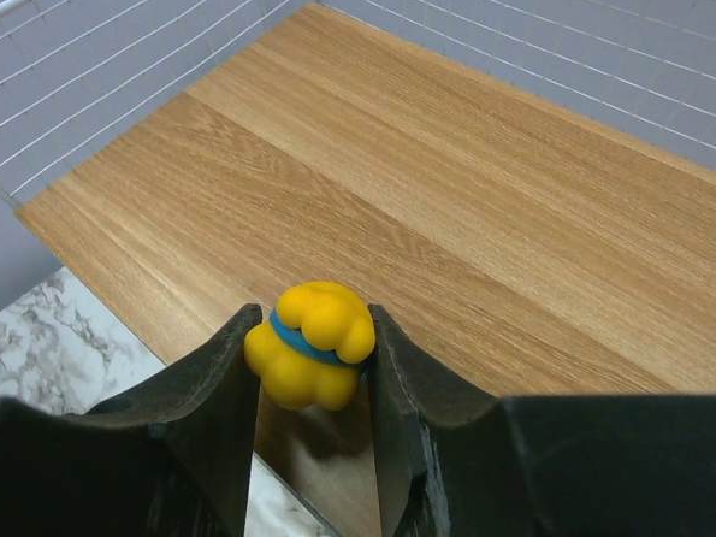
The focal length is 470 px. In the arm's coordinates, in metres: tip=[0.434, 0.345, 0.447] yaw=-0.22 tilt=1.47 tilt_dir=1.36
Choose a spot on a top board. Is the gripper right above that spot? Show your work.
Top board: pixel (427, 189)
Going straight down, the gripper lands at: (319, 330)
Gap right in the image ≈ 0.043 m
Gap up in the image ≈ 0.059 m
Image right, in the arm's axes = (cos(yaw), sin(yaw)) = (cos(-0.22), sin(-0.22)) = (0.976, -0.218)
Image up, in the arm's axes = (-sin(yaw), cos(yaw)) = (0.218, 0.976)
Move = gap right * image right + gap up * image up = 0.043 * (0.976, -0.218) + 0.059 * (0.218, 0.976) = (0.055, 0.048) m
Goal = tip + move = (0.434, 0.345) + (0.055, 0.048) = (0.489, 0.393) m
Distance to move = sqrt(0.055^2 + 0.048^2) = 0.073 m
Lined up (within 0.02 m)? 0.073 >= 0.02, so no
